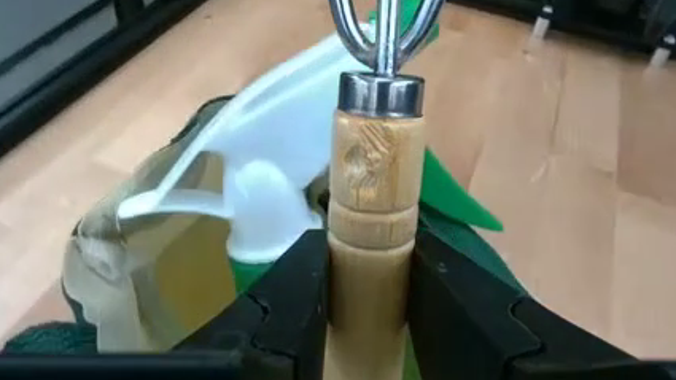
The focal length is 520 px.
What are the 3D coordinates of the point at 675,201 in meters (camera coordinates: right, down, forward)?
(0.230, 0.007, 0.360)

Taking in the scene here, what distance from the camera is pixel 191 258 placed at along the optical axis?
135 millimetres

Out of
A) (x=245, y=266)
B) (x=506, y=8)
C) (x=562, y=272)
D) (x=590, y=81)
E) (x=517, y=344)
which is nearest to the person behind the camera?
(x=517, y=344)

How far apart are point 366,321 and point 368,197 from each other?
0.079 ft

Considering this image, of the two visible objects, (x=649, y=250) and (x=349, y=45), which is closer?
(x=349, y=45)

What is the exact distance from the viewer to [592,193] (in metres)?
0.359

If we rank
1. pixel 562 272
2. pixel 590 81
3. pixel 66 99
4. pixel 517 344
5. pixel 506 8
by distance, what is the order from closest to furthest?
pixel 517 344, pixel 562 272, pixel 66 99, pixel 590 81, pixel 506 8

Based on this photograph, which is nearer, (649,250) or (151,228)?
(151,228)

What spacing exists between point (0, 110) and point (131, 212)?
28.4cm

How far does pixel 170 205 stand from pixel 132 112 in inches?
10.78

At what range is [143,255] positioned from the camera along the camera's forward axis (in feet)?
0.429

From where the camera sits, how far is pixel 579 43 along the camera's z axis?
493mm

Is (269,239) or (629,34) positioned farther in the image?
(629,34)

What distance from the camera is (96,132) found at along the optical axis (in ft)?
1.164

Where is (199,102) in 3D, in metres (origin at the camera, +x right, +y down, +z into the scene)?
(-0.106, -0.067, 0.387)

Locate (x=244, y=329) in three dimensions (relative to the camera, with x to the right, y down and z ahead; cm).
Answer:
(-1.2, 1.7, 6.5)

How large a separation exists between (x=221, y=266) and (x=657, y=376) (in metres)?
0.114

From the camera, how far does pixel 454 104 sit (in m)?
0.413

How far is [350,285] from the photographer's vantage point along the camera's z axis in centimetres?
9.6

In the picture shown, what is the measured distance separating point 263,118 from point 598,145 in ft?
1.122

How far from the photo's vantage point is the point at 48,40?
1.883 metres

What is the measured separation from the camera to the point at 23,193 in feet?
1.027

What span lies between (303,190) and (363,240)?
0.043m
